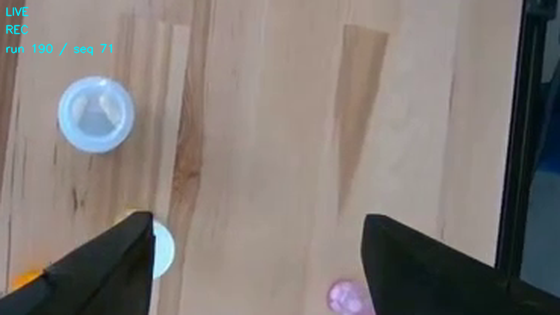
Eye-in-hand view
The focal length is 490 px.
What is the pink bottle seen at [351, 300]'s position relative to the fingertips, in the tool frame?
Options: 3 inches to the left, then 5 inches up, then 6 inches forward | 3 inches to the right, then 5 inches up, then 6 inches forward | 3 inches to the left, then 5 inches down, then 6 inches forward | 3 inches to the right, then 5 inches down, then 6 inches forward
3 inches to the right, then 5 inches down, then 6 inches forward
